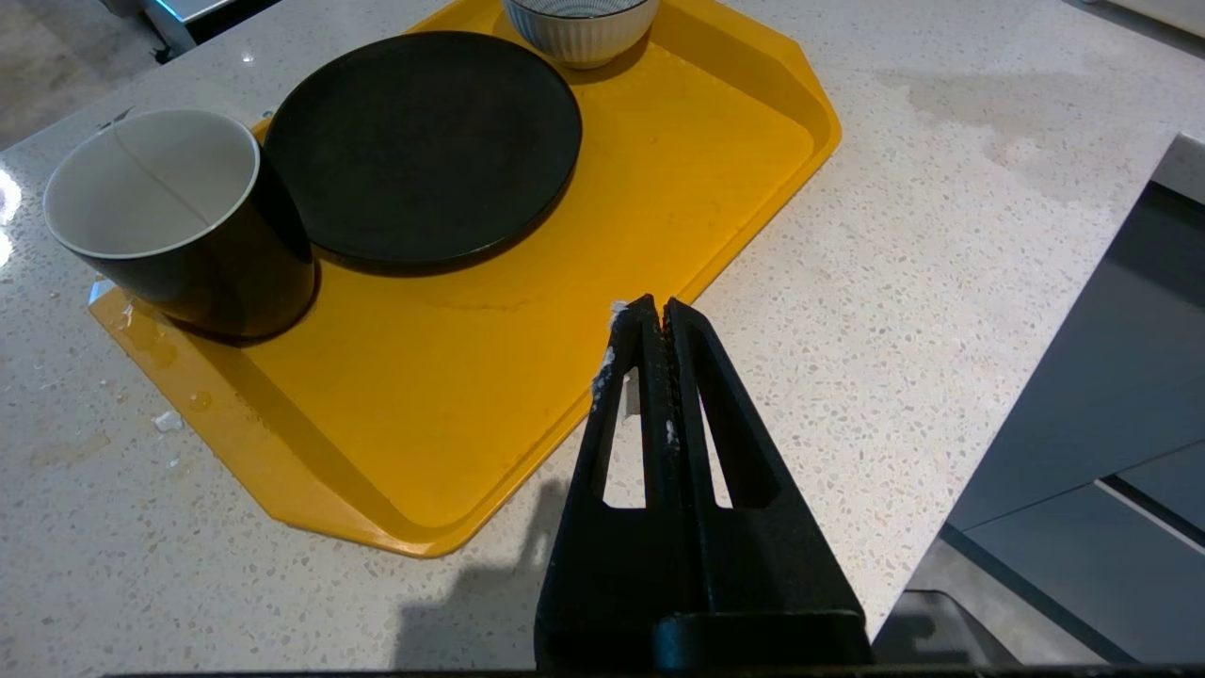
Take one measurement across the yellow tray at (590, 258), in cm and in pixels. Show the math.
Physical size ≈ 41.4 cm
Endpoints: (216, 455), (840, 128)
Apparent size = sqrt((840 - 216)^2 + (455 - 128)^2) = 704 px
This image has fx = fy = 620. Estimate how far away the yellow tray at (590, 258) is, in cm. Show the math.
Distance = focal length * physical size / apparent size = 620 * 41.4 / 704 = 36.5 cm
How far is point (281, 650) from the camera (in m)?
0.274
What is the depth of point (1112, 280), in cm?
55.3
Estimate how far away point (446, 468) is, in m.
0.313
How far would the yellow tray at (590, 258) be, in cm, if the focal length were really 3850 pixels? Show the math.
Distance = focal length * physical size / apparent size = 3850 * 41.4 / 704 = 226.4 cm
